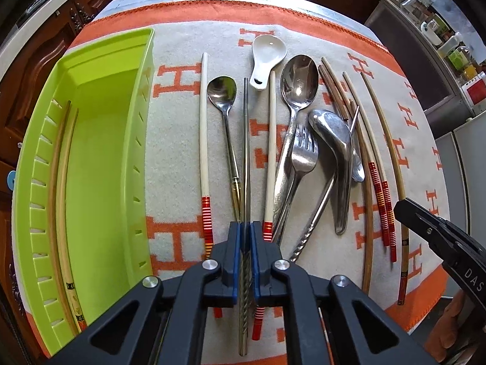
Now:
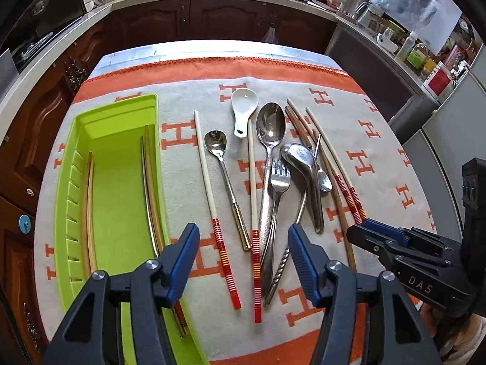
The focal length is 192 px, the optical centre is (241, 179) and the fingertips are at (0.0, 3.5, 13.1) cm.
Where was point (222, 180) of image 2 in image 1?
[224, 143]
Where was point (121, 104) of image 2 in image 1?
[110, 41]
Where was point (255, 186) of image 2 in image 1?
[273, 158]
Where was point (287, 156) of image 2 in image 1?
[315, 125]
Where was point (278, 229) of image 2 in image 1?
[290, 223]
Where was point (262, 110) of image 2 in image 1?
[291, 61]
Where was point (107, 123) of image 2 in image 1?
[93, 66]
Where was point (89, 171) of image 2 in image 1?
[64, 125]
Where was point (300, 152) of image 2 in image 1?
[334, 123]
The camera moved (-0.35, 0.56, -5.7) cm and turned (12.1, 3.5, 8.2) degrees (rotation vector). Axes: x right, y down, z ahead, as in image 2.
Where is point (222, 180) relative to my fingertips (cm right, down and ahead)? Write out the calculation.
Match in image 1: (224, 143)
Lens distortion: small
With the camera's turn undone = (224, 143) rotated by (-12.1, -3.5, -8.2) degrees = (210, 187)
Shift in x = 210 - 222 = -12 px
Pixels from centre = 210 - 241 = -31 px
Depth = (focal length * move right - pixels from centre * move ahead) / shift = (192 * (-0.35) - (-31) * (-5.7)) / (-12) = (-67.2 - 176.7) / (-12) = -243.9 / (-12) = 20.3 cm
Right of the camera = (x - centre x) * depth / focal length = (222 - 241) * 20.3 / 192 = -2.0 cm
Down from the camera = (y - centre y) * depth / focal length = (180 - 179) * 20.3 / 192 = 0.1 cm
From the fingertips = (right, down, depth) - fingertips = (-2.0, 0.1, 20.3) - (0.0, 3.5, 13.1) = (-2.0, -3.4, 7.2) cm
Between the fingers? no
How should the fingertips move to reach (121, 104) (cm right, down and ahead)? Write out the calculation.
Match in image 1: (110, 41)
Lens distortion: too large to triangulate
Estimated depth ≈ 18.3 cm
Right of the camera ≈ -14.3 cm
Down from the camera ≈ -9.0 cm
From the fingertips = (right, down, depth) - fingertips = (-14.3, -9.0, 18.3) - (0.0, 3.5, 13.1) = (-14.3, -12.5, 5.2) cm
Between the fingers? no
